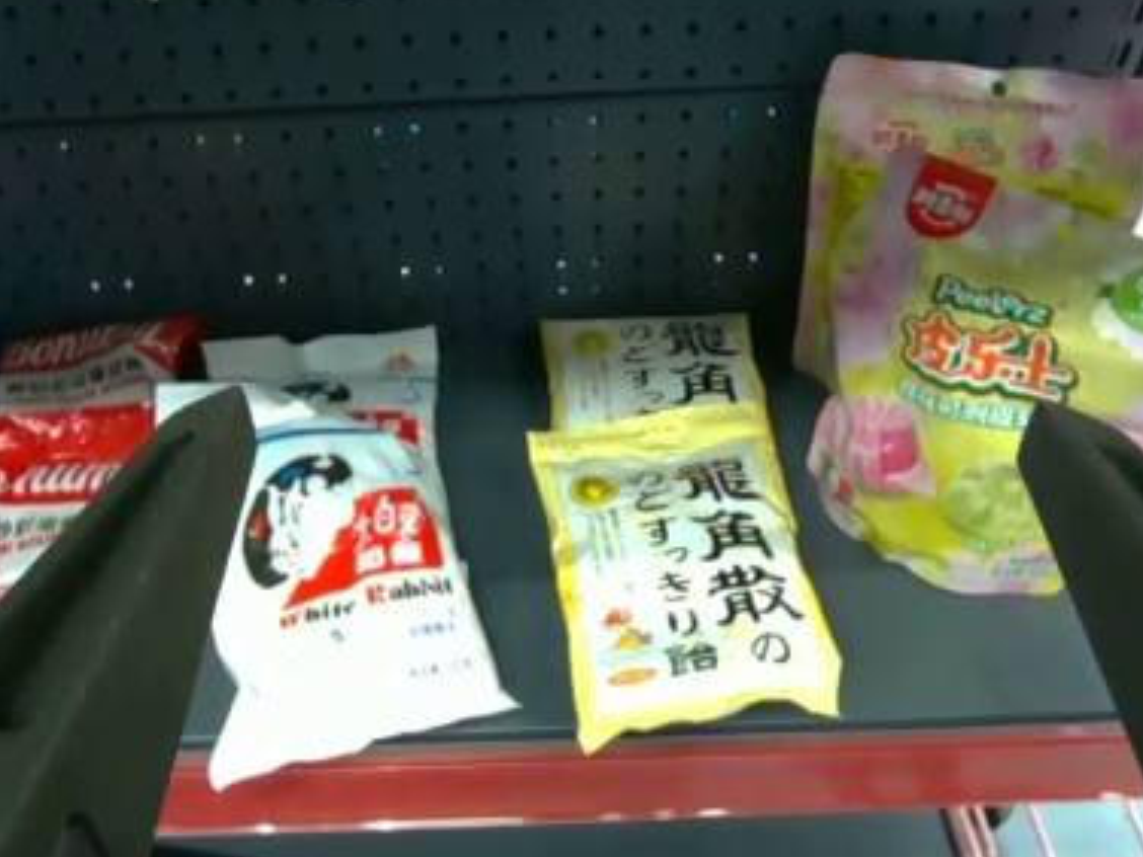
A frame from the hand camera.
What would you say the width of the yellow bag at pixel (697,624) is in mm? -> 104
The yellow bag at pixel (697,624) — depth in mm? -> 417
